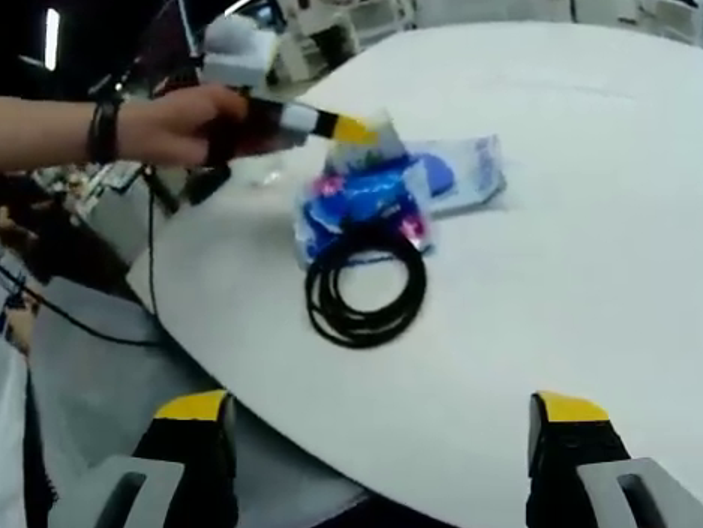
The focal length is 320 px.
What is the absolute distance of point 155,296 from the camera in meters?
0.402

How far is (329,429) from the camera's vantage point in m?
0.200

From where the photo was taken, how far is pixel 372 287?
0.266m

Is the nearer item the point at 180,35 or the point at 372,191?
the point at 372,191

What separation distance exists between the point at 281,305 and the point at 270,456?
0.458 ft

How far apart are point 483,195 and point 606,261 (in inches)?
4.94

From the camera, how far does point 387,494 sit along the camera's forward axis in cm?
15.7

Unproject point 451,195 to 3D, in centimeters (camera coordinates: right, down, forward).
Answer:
(9.5, -6.5, 28.7)

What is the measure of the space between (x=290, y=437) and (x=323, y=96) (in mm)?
693

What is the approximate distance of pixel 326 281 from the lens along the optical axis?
27.5 centimetres

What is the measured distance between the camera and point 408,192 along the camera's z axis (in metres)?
0.266

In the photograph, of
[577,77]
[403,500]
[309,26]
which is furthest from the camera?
[309,26]

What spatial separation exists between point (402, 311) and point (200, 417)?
0.171 metres

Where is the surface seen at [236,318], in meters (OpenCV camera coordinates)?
(-0.118, 0.056, 0.305)

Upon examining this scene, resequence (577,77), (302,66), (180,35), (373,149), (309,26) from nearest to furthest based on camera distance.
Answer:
(373,149) < (577,77) < (180,35) < (309,26) < (302,66)

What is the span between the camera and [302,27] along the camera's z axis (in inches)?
103.59

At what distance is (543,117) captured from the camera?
32.7 cm

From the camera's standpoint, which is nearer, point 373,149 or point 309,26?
point 373,149

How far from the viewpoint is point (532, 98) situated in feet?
1.196

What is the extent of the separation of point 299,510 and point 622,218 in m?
0.344

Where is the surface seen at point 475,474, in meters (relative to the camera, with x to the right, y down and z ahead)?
(0.071, 0.125, 0.146)

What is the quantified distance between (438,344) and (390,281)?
0.235ft
